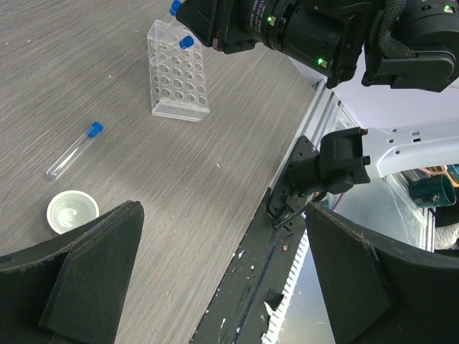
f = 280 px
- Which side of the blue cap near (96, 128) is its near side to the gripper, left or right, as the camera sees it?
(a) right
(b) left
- a
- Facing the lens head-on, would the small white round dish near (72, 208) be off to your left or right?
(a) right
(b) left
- a
